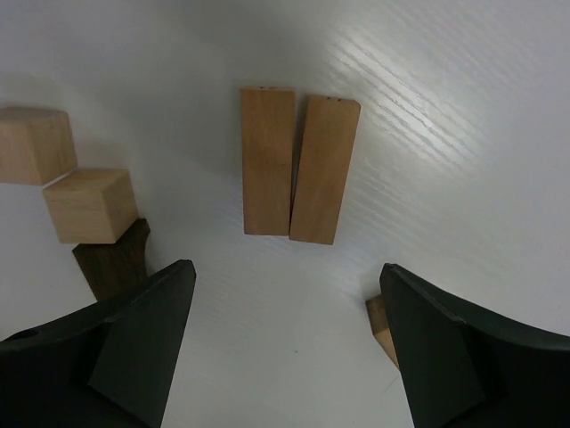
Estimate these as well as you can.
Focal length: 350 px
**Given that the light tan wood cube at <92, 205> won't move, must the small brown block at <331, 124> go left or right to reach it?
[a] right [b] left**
b

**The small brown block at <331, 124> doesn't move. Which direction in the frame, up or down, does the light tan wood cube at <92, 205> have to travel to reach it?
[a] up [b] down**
a

